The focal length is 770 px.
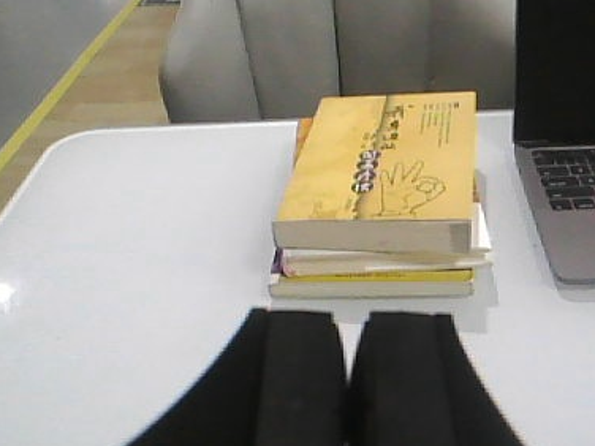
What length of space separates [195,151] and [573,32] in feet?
1.261

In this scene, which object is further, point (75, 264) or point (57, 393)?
point (75, 264)

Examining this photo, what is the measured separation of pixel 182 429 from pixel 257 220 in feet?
1.967

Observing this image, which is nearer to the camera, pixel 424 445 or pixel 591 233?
pixel 424 445

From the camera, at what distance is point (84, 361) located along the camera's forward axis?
56.0cm

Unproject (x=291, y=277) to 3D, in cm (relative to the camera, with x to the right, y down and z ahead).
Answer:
(-0.4, 4.1, 58.6)

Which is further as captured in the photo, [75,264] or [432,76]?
[432,76]

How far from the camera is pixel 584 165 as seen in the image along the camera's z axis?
0.692 meters

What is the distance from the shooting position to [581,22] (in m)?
0.679

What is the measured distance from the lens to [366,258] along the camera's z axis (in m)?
0.573

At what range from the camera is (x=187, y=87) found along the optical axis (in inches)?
38.67

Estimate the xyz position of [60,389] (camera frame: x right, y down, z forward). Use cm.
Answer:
(-15.7, 11.1, 53.9)

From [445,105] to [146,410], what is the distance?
0.364 metres

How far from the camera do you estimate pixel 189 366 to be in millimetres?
545

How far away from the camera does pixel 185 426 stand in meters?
0.086

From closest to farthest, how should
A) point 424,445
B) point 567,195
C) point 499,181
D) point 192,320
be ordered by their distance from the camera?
point 424,445
point 192,320
point 567,195
point 499,181

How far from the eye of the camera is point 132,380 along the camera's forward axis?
53.9cm

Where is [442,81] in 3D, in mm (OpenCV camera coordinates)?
(201, -196, 1059)

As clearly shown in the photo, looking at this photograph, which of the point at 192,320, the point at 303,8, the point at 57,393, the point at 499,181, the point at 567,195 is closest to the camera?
the point at 57,393

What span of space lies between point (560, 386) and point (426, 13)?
672mm

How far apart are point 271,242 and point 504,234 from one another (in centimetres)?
19.4

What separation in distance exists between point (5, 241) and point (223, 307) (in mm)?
226

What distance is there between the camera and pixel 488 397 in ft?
0.304
